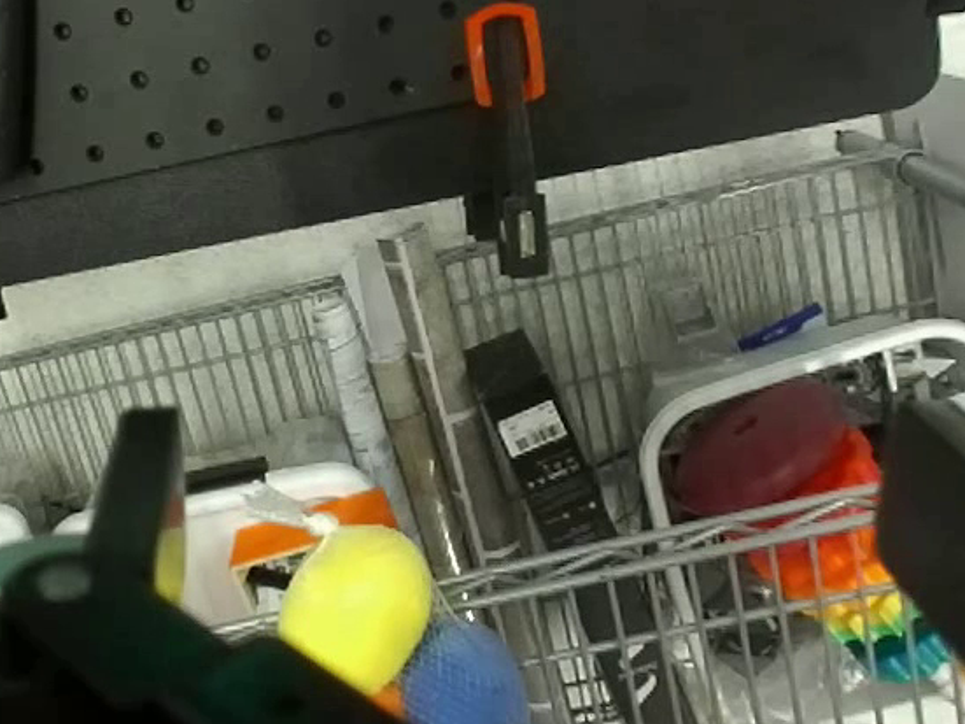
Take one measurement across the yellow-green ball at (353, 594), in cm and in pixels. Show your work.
Real size: about 6.4 cm
Opposite edges: (303, 561), (420, 639)
Size in pixels = sqrt((420 - 303)^2 + (639 - 561)^2) = 141 px
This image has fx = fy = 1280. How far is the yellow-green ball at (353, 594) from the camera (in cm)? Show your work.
Distance from the camera = focal length * real size / size in pixels = 1280 * 6.4 / 141 = 58.1 cm
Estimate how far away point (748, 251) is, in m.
1.24
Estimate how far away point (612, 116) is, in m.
0.53
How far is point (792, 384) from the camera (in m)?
1.06
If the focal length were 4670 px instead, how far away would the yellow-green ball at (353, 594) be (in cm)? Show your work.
Distance from the camera = focal length * real size / size in pixels = 4670 * 6.4 / 141 = 212.0 cm
